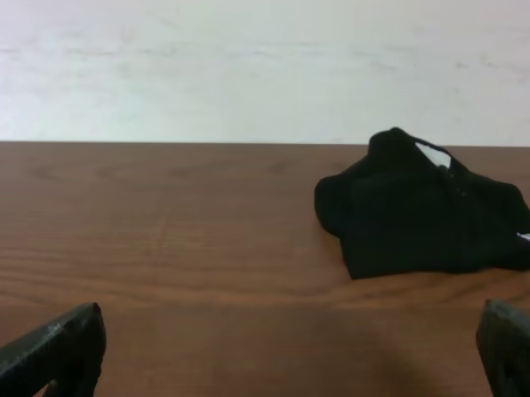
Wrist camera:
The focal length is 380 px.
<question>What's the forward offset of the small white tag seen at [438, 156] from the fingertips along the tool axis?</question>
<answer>The small white tag seen at [438, 156] is 36.4 cm ahead.</answer>
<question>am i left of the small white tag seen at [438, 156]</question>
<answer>Yes.</answer>
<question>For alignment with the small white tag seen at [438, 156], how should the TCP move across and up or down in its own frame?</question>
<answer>The in-plane displacement from the gripper axis to the small white tag seen at [438, 156] amounts to 17.8 cm to the right and 7.7 cm down.</answer>
